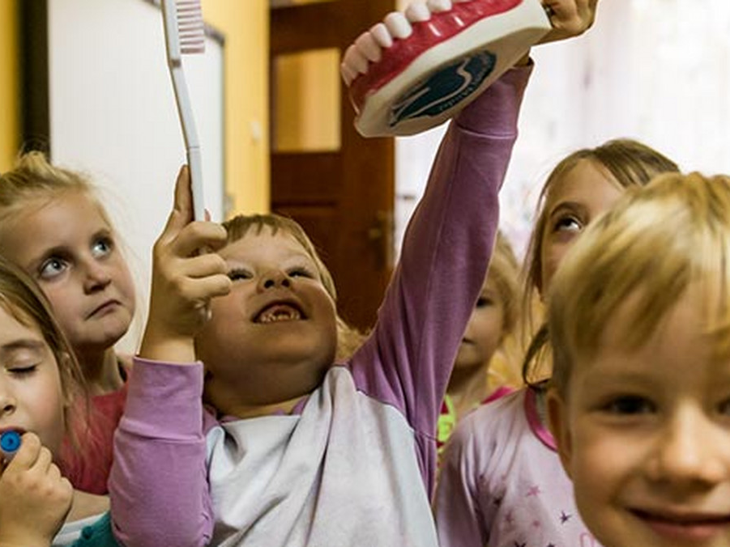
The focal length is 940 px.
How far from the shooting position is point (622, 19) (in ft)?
10.8

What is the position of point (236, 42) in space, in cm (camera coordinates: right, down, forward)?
(-39, -71, 287)

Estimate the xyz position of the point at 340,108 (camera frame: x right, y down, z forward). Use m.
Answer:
(-0.09, -0.61, 3.46)

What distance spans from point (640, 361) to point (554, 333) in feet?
0.27

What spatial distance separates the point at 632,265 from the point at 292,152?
10.0 feet

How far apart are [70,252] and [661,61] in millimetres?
2707

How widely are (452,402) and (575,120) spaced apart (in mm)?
2149

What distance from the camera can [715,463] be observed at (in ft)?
1.64

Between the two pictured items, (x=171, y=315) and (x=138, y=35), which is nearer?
(x=171, y=315)

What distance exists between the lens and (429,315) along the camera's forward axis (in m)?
0.78

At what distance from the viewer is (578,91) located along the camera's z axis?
11.1ft

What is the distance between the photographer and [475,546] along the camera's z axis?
2.87 feet

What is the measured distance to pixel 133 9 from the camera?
2081 mm

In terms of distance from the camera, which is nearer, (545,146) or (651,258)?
(651,258)

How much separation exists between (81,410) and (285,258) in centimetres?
25

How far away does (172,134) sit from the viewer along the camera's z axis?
2.31 metres

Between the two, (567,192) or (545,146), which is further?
(545,146)

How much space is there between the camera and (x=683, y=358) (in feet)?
1.69

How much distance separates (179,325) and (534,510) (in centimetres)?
36

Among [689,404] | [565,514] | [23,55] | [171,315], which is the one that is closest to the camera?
[689,404]

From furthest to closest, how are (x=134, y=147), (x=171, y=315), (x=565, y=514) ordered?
(x=134, y=147), (x=565, y=514), (x=171, y=315)

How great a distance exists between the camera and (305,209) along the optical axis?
3449mm

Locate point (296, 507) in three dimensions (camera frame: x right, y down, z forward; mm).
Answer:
(-53, 182, 730)
